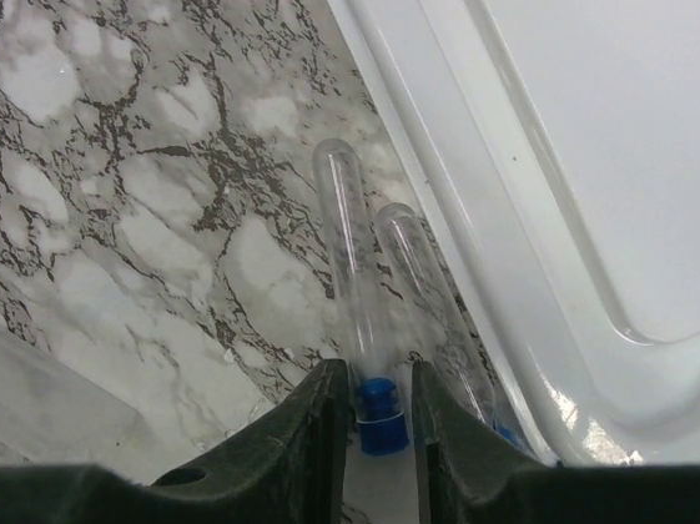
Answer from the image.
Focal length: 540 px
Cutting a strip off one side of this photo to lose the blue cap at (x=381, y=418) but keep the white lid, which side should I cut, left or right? Left
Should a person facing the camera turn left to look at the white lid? Yes
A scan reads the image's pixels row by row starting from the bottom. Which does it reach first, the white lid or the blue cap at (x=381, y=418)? The blue cap
